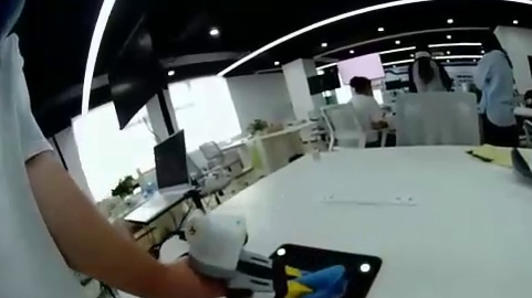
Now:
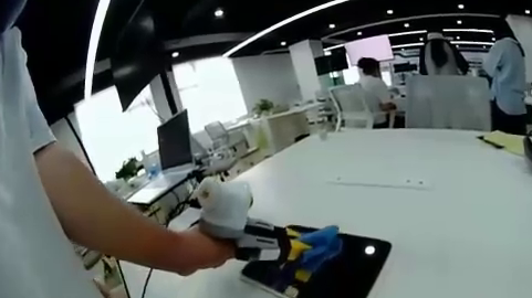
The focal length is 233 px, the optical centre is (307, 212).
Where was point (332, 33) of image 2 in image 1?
[324, 52]
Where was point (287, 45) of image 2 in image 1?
[280, 65]
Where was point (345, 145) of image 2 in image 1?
[337, 165]
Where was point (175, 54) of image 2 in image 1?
[171, 73]
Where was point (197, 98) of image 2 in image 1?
[192, 117]
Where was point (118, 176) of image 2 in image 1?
[114, 193]
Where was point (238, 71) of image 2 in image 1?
[232, 90]
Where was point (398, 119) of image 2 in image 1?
[390, 137]
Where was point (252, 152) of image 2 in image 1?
[247, 172]
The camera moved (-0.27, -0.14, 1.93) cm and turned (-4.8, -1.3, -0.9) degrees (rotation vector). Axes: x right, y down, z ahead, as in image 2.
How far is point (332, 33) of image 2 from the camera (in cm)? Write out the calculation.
Same point in image 1: (324, 52)
Lens distortion: too large to triangulate
Depth by eye ≈ 483.5 cm
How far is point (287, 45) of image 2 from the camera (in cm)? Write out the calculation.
Same point in image 1: (280, 65)
Lens distortion: too large to triangulate
Depth by eye ≈ 527.8 cm
